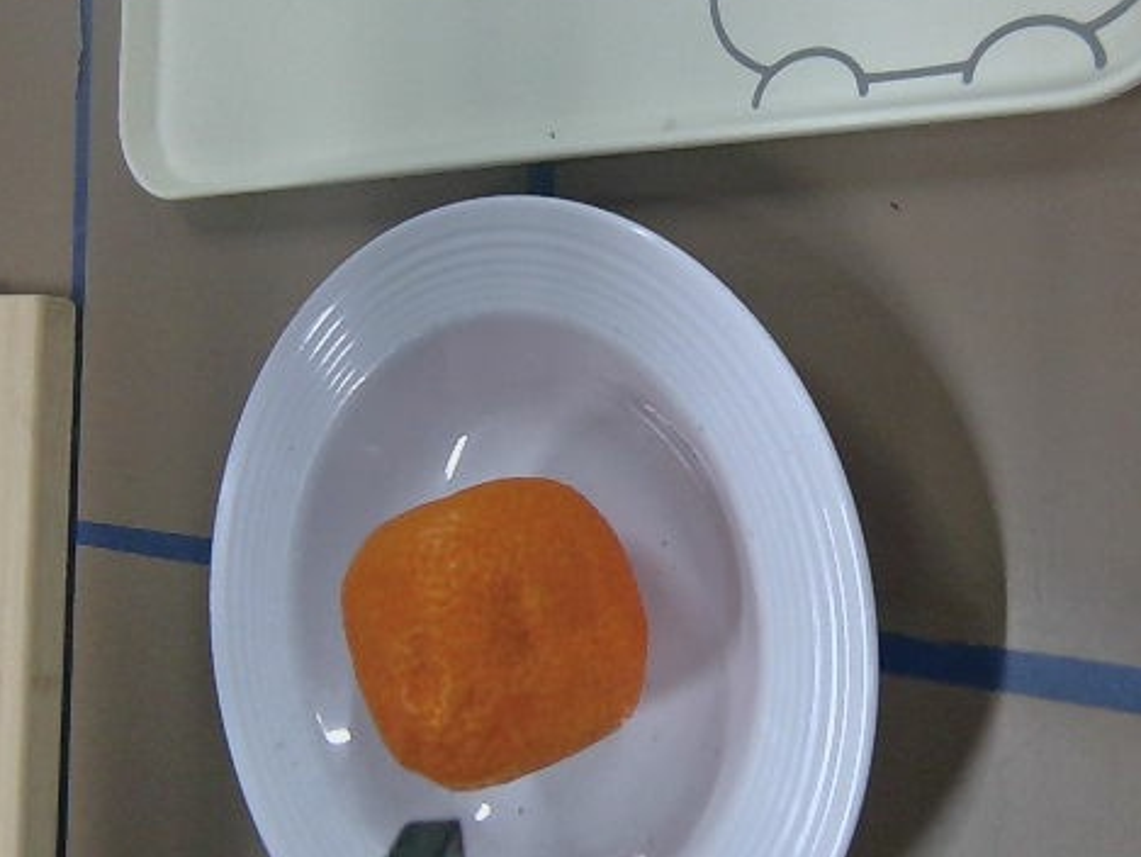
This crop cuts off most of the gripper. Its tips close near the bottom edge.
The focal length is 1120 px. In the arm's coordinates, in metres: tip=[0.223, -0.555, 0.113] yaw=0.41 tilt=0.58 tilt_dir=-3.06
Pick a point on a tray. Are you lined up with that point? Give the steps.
Tray: pixel (351, 10)
Spot straight below the gripper: (1032, 725)
Error right in the image ≈ -0.208 m
Error up in the image ≈ 0.214 m
Image right, in the arm's axes = (cos(yaw), sin(yaw)) = (cos(0.41), sin(0.41)) = (0.917, 0.399)
Image up, in the arm's axes = (-sin(yaw), cos(yaw)) = (-0.399, 0.917)
Move = error right × image right + error up × image up = -0.208 × (0.917, 0.399) + 0.214 × (-0.399, 0.917) = (-0.276, 0.113) m
New position = tip + move = (0.223, -0.555) + (-0.276, 0.113) = (-0.053, -0.442) m
Length of the move = √((-0.276)² + 0.113²) = 0.298 m
Lined up (within 0.02 m)? 0.298 ≥ 0.02, so no
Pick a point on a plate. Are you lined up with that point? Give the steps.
Plate: pixel (524, 334)
Spot straight below the gripper: (1032, 725)
Error right in the image ≈ -0.123 m
Error up in the image ≈ 0.097 m
Image right, in the arm's axes = (cos(yaw), sin(yaw)) = (cos(0.41), sin(0.41)) = (0.917, 0.399)
Image up, in the arm's axes = (-sin(yaw), cos(yaw)) = (-0.399, 0.917)
Move = error right × image right + error up × image up = -0.123 × (0.917, 0.399) + 0.097 × (-0.399, 0.917) = (-0.151, 0.040) m
New position = tip + move = (0.223, -0.555) + (-0.151, 0.040) = (0.072, -0.515) m
Length of the move = √((-0.151)² + 0.040²) = 0.156 m
Lined up (within 0.02 m)? 0.156 ≥ 0.02, so no
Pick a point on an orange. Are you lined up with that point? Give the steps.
Orange: pixel (490, 602)
Spot straight below the gripper: (1032, 725)
Error right in the image ≈ -0.101 m
Error up in the image ≈ 0.030 m
Image right, in the arm's axes = (cos(yaw), sin(yaw)) = (cos(0.41), sin(0.41)) = (0.917, 0.399)
Image up, in the arm's axes = (-sin(yaw), cos(yaw)) = (-0.399, 0.917)
Move = error right × image right + error up × image up = -0.101 × (0.917, 0.399) + 0.030 × (-0.399, 0.917) = (-0.105, -0.013) m
New position = tip + move = (0.223, -0.555) + (-0.105, -0.013) = (0.118, -0.568) m
Length of the move = √((-0.105)² + (-0.013)²) = 0.106 m
Lined up (within 0.02 m)? 0.106 ≥ 0.02, so no
